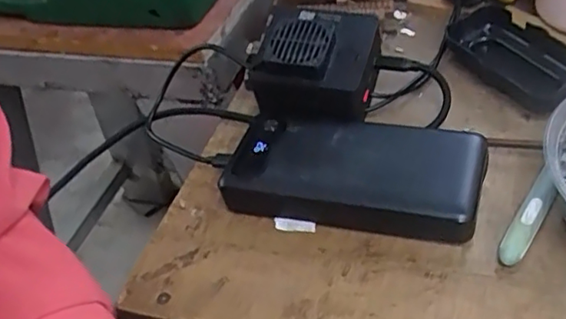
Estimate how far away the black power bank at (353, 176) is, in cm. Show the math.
Endpoints: (229, 161), (480, 193)
Actual span ~ 15.8 cm
Span in the image = sqrt((480 - 229)**2 + (193 - 161)**2) = 253 px
Focal length ~ 590 px
Distance = focal length * actual span / span in the image = 590 * 15.8 / 253 = 36.8 cm
